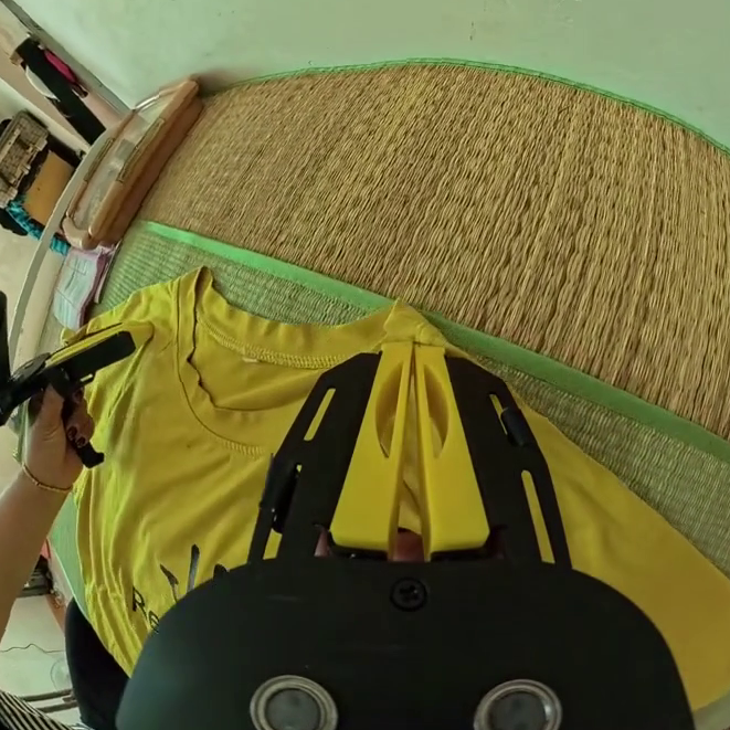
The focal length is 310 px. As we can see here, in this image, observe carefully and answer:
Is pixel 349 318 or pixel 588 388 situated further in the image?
pixel 349 318

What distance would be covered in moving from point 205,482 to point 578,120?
47.8 centimetres

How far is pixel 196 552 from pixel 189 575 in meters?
0.035

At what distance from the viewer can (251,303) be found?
276mm

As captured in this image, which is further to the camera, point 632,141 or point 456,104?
point 456,104

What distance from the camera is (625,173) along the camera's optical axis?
0.527 ft

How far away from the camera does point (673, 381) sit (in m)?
0.138

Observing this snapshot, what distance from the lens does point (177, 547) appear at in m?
0.272

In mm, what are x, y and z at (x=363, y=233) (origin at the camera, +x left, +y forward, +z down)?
(3, 244, -109)

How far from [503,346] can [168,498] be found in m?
0.357

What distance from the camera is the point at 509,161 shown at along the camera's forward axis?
20.1 centimetres

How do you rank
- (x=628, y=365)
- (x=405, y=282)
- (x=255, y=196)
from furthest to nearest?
1. (x=255, y=196)
2. (x=405, y=282)
3. (x=628, y=365)

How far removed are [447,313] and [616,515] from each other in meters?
0.179

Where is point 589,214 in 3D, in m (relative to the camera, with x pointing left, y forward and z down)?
(-0.162, 0.172, -0.112)

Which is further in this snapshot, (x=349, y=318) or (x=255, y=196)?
(x=255, y=196)

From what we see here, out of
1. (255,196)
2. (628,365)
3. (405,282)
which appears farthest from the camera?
(255,196)

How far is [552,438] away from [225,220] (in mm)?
382

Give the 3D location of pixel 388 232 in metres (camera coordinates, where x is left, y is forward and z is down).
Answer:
(-0.017, 0.235, -0.106)

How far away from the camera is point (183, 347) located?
29.7 centimetres

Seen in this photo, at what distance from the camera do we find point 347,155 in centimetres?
26.6

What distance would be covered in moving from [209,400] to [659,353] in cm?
36.5

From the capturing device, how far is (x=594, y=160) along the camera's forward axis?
17.2cm

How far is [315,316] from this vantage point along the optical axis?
0.806ft
